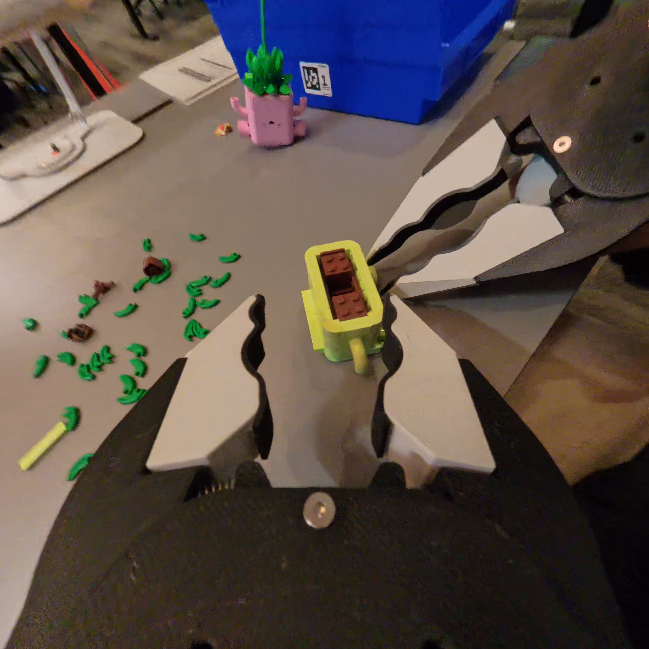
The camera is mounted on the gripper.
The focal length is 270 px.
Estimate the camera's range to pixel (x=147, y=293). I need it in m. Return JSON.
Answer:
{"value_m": 0.240}
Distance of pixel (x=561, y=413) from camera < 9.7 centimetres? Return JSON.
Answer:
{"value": false}
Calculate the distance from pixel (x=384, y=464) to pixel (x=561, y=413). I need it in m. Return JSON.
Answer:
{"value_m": 0.179}
